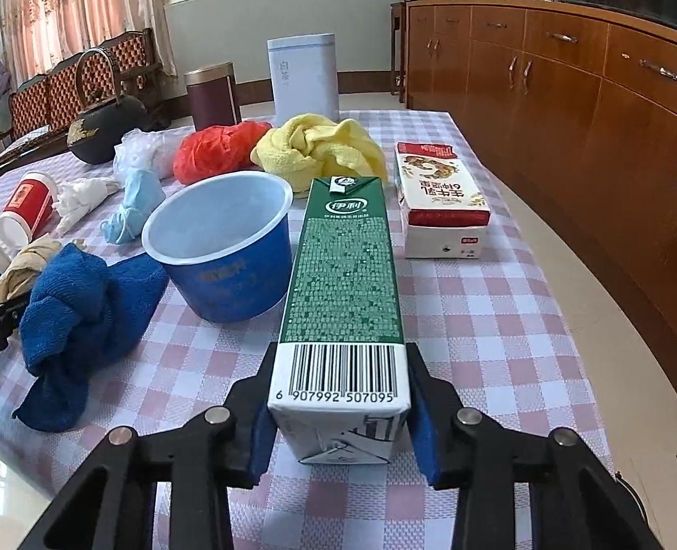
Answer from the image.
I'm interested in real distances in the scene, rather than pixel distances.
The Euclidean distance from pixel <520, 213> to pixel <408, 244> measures 107.4 centimetres.
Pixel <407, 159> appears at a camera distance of 22.8 centimetres.
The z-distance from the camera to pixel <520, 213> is 105.2 centimetres.
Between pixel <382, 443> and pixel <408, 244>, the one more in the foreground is pixel <382, 443>.
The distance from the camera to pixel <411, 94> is 191.0 centimetres.
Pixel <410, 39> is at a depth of 168.7 centimetres.
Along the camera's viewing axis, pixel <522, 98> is 93.4 centimetres out.
